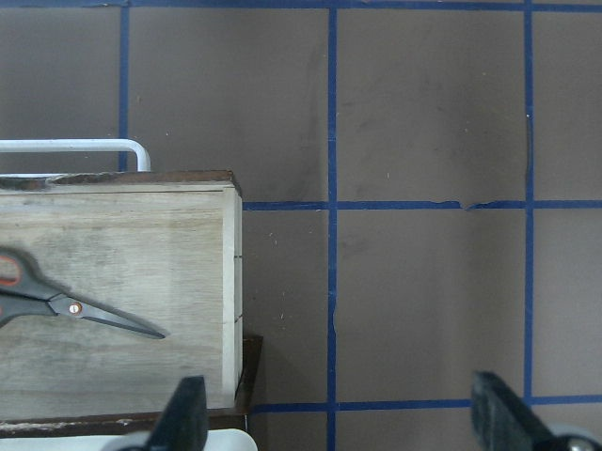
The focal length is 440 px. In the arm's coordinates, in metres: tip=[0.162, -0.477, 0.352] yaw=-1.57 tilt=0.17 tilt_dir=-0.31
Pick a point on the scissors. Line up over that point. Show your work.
Scissors: at (25, 295)
Spot straight below the gripper: (301, 293)
Offset right in the picture ≈ -0.242 m
Offset up in the picture ≈ 0.017 m
Picture right, in the arm's axes = (cos(yaw), sin(yaw)) = (cos(-1.57), sin(-1.57)) = (0.001, -1.000)
Picture up, in the arm's axes = (-sin(yaw), cos(yaw)) = (1.000, 0.001)
Move = offset right × picture right + offset up × picture up = -0.242 × (0.001, -1.000) + 0.017 × (1.000, 0.001) = (0.017, 0.242) m
New position = tip + move = (0.162, -0.477) + (0.017, 0.242) = (0.179, -0.235) m
Length of the move = √(0.017² + 0.242²) = 0.243 m
Lined up before moving (within 0.02 m)? 0.243 ≥ 0.02, so no
